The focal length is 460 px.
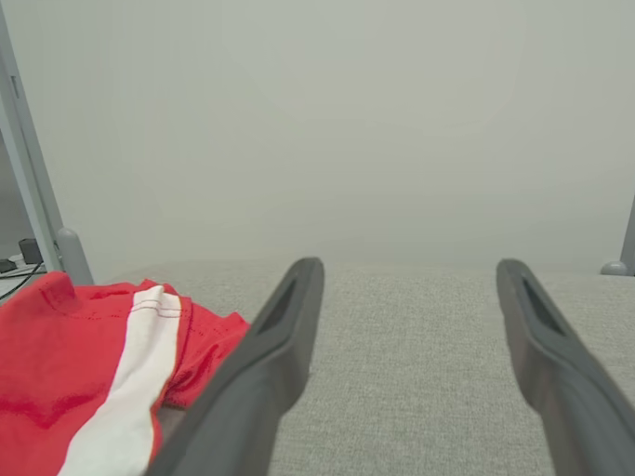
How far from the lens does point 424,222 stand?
71.7cm

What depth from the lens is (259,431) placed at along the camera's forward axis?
7.4cm

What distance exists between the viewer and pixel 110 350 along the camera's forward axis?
30.9 centimetres

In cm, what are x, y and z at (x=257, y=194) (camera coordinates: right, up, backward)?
(-9.3, 7.1, -79.4)

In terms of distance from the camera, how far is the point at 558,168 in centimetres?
61.2

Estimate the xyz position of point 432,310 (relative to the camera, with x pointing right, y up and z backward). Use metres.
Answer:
(0.094, -0.059, -0.358)

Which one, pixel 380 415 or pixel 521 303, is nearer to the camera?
pixel 521 303

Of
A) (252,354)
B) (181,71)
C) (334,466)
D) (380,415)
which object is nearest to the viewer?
(252,354)

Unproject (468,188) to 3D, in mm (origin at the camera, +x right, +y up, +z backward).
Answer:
(232, 77, -671)

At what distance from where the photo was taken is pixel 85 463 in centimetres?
23.8

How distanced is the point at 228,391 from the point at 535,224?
0.681 meters

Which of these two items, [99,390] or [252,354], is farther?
[99,390]

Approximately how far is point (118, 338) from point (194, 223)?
556 millimetres

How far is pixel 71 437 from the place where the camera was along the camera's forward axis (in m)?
0.256

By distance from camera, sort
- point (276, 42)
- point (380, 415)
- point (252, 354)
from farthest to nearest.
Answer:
point (276, 42), point (380, 415), point (252, 354)

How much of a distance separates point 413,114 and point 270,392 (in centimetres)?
62.9

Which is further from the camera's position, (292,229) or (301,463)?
(292,229)

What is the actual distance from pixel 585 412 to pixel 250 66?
28.24 inches

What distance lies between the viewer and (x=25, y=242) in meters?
1.336

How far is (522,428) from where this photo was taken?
0.234m

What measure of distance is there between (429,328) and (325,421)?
0.111 m

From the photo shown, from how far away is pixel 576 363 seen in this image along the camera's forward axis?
6.7 centimetres

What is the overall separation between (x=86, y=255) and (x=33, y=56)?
0.353 m
